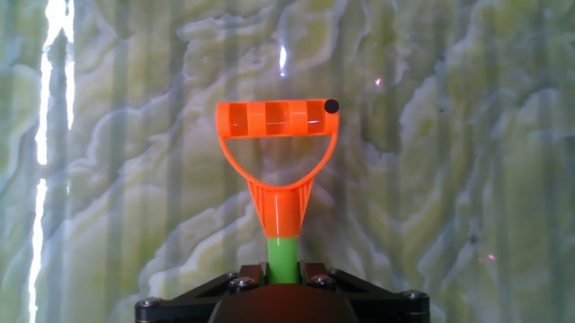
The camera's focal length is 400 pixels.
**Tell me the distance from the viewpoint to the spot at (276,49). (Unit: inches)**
approximately 12.0 inches

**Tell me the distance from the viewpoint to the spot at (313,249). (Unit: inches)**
approximately 11.5 inches

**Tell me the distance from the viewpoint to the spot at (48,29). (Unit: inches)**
approximately 11.7 inches

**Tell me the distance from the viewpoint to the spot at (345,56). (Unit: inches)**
approximately 12.1 inches

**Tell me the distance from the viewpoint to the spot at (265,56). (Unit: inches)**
approximately 12.0 inches

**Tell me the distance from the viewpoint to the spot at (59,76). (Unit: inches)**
approximately 11.6 inches

